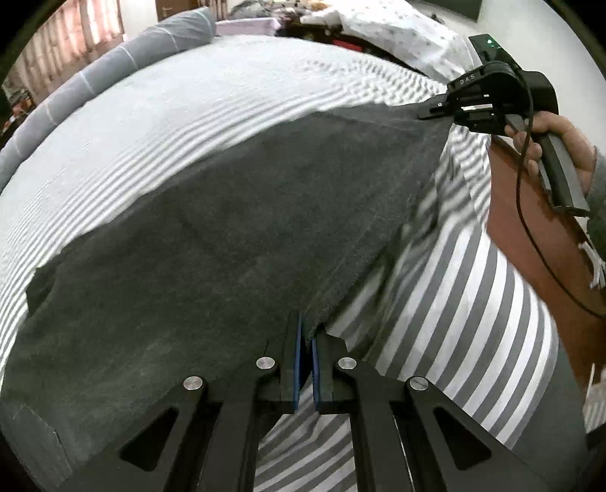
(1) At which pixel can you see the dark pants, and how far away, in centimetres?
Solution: 227,235, 16 centimetres
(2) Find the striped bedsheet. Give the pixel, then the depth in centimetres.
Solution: 474,303, 12 centimetres
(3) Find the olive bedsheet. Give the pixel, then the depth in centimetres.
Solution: Not in frame
